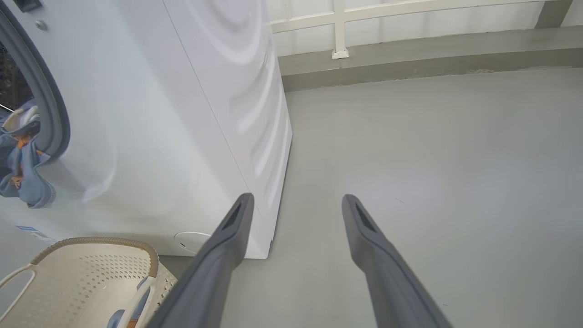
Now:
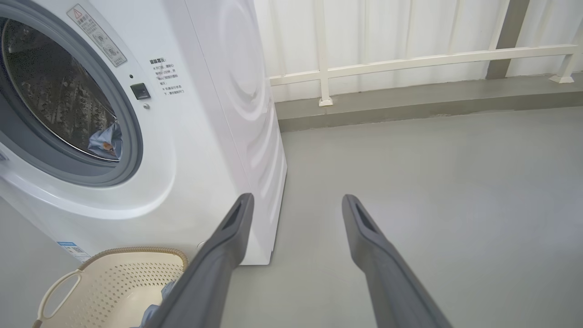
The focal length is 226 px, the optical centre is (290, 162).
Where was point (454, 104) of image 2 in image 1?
[499, 56]
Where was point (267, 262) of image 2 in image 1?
[265, 255]
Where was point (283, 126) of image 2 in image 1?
[287, 84]
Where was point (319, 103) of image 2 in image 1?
[333, 55]
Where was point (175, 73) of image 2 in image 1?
out of view
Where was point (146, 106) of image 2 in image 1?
[42, 26]
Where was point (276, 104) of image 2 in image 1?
[279, 55]
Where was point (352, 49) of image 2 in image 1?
out of view
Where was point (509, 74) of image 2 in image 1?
[565, 23]
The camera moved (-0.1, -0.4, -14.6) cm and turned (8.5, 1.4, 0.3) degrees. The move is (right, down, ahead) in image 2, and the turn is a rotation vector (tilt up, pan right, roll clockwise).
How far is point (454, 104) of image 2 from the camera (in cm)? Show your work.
Match in image 1: (499, 56)
Lens distortion: too large to triangulate
Depth ≈ 97.4 cm
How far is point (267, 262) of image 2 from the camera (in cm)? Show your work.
Match in image 1: (265, 255)
Lens distortion: small
Without the rotation = (265, 255) rotated by (-8.5, -1.4, -0.3) degrees = (258, 298)
Parallax in y = 298 - 262 = 36 px
Pixels from centre = 298 - 162 = 136 px
Depth = (focal length × move down - pixels from centre × move ahead) / parallax = (226 × (-0.4) - 136 × (-14.6)) / 36 = (-90.4 - (-1985.6)) / 36 = 1895.2 / 36 = 52.6 cm
